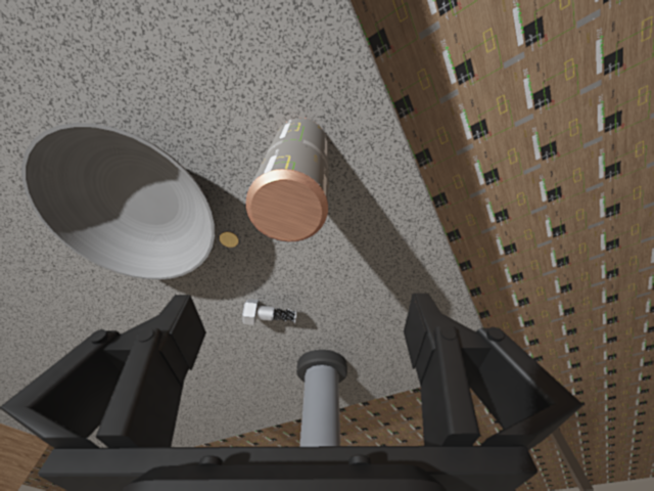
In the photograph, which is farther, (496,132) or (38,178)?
(496,132)

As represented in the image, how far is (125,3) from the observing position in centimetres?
22.9

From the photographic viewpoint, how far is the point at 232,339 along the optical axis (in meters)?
0.48

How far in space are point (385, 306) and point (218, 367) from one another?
0.33 metres

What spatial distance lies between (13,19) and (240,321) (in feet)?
1.29

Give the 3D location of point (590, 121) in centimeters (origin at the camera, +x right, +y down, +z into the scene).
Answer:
(81.0, -38.2, 89.7)

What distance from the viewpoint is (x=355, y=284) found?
1.342 ft

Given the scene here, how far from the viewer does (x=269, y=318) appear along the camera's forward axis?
1.360ft

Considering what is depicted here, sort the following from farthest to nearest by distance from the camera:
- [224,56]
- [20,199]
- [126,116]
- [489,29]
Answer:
[489,29] > [20,199] > [126,116] > [224,56]

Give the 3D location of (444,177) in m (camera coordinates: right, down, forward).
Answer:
(0.405, -0.235, 1.009)

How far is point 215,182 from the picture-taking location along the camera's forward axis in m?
0.32

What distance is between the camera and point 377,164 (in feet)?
1.00

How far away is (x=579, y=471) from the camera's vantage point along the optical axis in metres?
1.76

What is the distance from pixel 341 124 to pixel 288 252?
0.17 meters

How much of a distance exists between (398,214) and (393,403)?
2012mm

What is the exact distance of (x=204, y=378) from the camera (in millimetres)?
560

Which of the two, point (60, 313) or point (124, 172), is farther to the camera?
point (60, 313)
